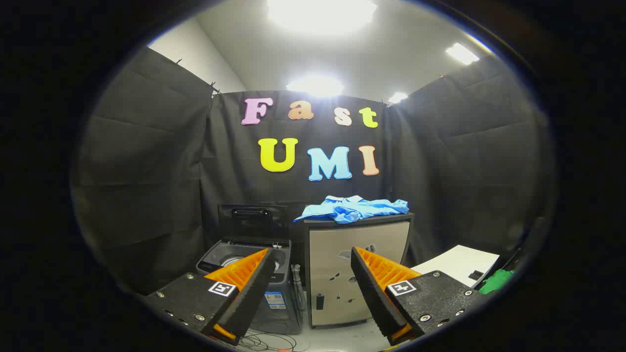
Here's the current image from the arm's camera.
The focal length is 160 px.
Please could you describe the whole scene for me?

A fisheye view shows a space enclosed by black curtains, with colourful letters on the back one. Between the two orange-tipped gripper fingers are a dark machine with an open top and a cabinet with a light-coloured front. Bright ceiling lights shine overhead, and some cables lie on the floor.

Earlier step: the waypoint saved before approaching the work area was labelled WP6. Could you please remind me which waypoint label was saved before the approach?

The saved waypoint label was WP6.

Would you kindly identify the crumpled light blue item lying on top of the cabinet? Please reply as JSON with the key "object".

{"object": "cloth or garment"}

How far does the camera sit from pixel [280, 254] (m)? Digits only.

0.60

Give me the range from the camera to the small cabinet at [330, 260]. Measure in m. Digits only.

0.46

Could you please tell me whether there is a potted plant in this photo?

No, there isn't.

